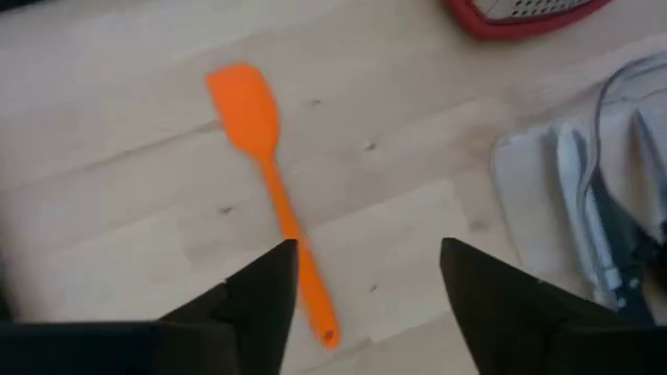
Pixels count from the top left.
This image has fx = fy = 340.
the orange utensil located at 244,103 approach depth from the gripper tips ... 14.2cm.
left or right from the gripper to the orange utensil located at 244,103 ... Left.
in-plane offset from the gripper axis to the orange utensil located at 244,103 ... 7.4cm left; 3.3cm up.
